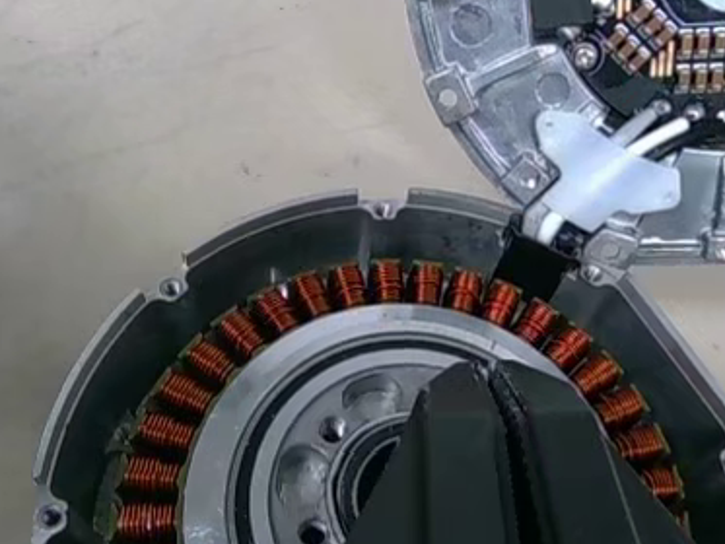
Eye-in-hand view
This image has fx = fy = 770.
1. How far back from the lens is pixel 65,274, in cm? Round it. Tell me briefly.
About 14 centimeters from the camera.
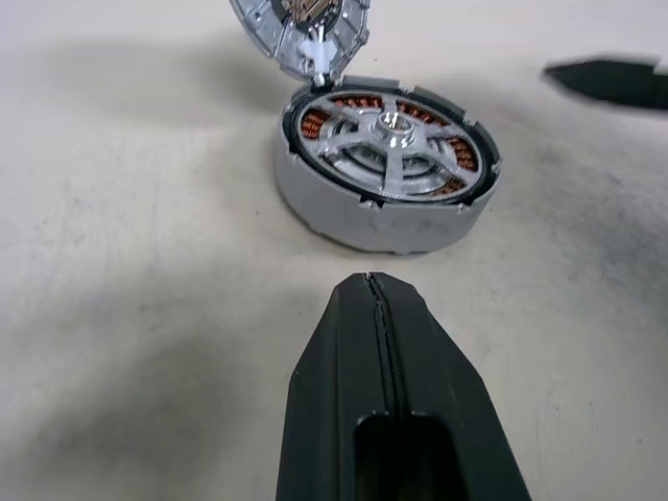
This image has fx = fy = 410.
2. How far back from the lens is pixel 294,120, in cm? Round it. Tell me briefly.
About 17 centimeters from the camera.
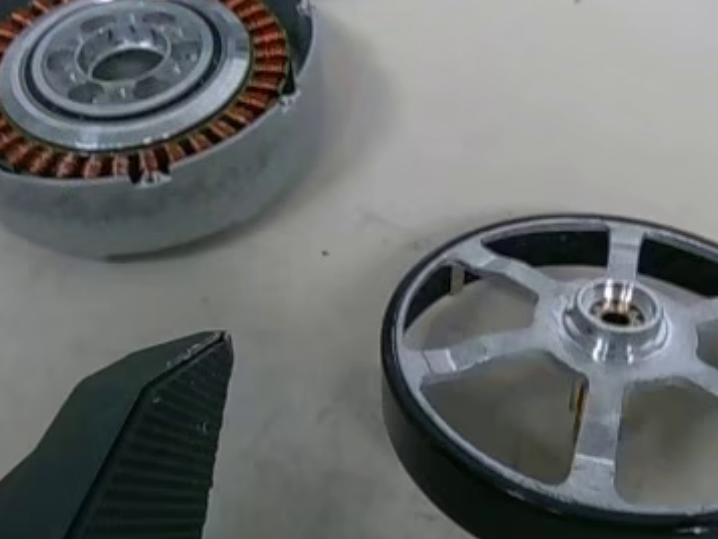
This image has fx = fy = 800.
3. How far back from the lens is pixel 439,328, in cm? Round it. Tell me briefly.
About 17 centimeters from the camera.
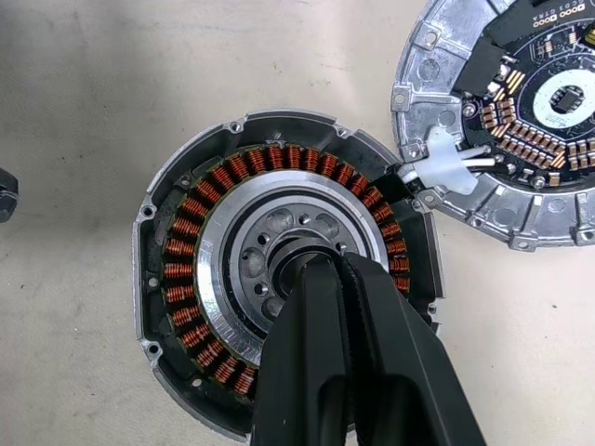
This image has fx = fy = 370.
4. How far back from the lens is the motor housing at 196,280, in cm? Round it. Tell me briefly.
About 10 centimeters from the camera.
